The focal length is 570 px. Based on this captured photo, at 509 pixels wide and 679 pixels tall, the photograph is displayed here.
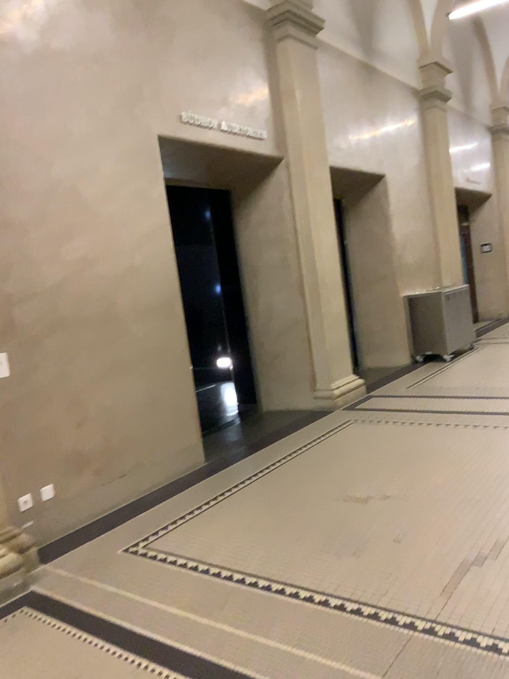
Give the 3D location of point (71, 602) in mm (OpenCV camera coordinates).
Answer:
(-888, 1320, 2764)

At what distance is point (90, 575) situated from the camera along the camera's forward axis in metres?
3.01

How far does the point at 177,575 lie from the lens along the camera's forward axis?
2.89 metres

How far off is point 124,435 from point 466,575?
99.3 inches

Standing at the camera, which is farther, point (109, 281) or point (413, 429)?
point (413, 429)

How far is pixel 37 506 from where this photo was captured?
352cm

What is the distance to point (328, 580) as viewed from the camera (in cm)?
267

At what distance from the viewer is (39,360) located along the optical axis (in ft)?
11.9

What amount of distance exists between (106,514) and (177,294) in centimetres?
188

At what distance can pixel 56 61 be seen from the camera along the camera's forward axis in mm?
3832

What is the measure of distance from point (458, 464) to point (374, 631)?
1975mm

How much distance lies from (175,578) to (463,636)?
55.2 inches

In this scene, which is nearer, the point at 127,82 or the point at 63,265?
the point at 63,265

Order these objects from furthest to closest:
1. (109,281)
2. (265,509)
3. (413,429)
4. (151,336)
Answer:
1. (413,429)
2. (151,336)
3. (109,281)
4. (265,509)

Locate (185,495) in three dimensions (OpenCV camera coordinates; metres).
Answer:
(-0.48, 1.17, 4.04)

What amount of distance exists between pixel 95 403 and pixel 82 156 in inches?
68.3

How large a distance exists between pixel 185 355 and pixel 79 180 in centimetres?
161

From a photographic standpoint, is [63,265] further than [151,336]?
No

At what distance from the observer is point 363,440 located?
4.77 metres

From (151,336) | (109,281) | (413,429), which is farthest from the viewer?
(413,429)

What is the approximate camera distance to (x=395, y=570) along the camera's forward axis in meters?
2.67

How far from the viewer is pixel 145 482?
4.30 metres

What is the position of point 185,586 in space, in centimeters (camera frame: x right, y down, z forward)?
(-33, 125, 278)
